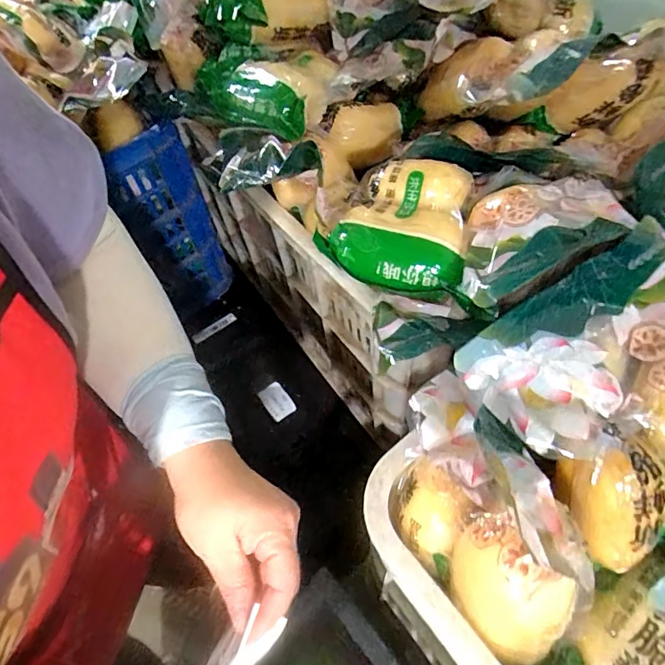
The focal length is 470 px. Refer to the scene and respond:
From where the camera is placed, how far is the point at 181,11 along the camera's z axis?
0.56 metres

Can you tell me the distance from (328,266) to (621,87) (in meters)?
0.34

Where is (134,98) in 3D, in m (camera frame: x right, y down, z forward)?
(-0.272, -0.322, 0.648)

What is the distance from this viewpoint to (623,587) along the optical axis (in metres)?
0.32

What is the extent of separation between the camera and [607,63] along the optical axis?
0.46m

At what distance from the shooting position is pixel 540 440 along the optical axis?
0.29m

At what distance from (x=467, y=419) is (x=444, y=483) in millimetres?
55

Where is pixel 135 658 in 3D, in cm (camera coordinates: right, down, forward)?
(-33.5, 55.3, 80.0)

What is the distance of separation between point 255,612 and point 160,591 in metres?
0.96

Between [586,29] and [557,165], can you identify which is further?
[586,29]

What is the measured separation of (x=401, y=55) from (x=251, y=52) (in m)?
0.17

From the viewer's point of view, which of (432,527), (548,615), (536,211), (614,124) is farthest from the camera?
(614,124)

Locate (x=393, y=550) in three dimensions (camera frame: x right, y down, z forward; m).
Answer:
(0.039, 0.138, 0.299)

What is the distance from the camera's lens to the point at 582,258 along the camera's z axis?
318 mm

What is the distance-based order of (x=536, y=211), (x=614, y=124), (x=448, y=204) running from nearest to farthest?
1. (x=536, y=211)
2. (x=448, y=204)
3. (x=614, y=124)

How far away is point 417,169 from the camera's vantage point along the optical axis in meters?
0.42

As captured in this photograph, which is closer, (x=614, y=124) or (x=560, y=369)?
(x=560, y=369)

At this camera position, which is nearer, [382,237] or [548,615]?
[548,615]

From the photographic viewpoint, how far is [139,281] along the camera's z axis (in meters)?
0.36

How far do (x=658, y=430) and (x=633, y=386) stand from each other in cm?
3.1

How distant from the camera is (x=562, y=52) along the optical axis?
0.41 m

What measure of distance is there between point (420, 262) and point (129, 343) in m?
0.24

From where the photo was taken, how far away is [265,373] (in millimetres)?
777
